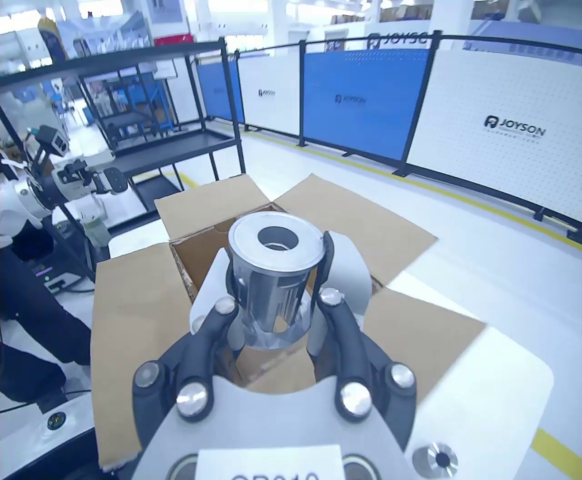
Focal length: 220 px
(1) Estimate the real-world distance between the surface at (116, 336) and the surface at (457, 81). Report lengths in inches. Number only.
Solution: 97.6
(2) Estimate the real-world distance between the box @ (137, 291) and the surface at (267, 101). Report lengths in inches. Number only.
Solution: 135.2
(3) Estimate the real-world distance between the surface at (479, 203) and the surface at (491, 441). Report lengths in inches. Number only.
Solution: 82.0
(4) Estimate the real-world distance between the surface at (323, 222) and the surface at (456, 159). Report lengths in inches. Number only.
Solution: 84.1
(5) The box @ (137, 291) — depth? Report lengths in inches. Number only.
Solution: 12.7
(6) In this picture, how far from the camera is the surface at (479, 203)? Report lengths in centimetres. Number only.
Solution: 174.3
